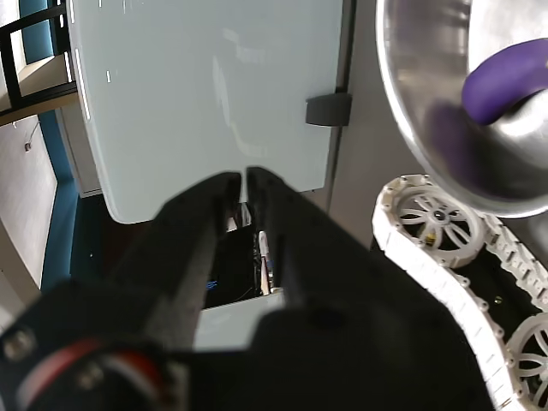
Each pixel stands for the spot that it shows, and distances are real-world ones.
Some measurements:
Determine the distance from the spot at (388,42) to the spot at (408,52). Going straight from the spot at (388,42) to the spot at (408,52) covers 0.8 inches.
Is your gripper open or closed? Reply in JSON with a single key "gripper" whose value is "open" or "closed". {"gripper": "closed"}
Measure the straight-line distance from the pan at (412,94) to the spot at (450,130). In the real scene, the pan at (412,94) and the spot at (450,130) are separated by 1.7 inches, point to point.
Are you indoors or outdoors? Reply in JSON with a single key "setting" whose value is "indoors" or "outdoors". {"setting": "indoors"}
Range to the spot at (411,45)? Along the camera's viewing axis, the spot at (411,45) is 10.4 inches out.
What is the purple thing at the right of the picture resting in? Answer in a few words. A round, shiny metal pan or bowl
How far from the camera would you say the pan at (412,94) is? The distance from the camera to the pan at (412,94) is 10.6 inches.
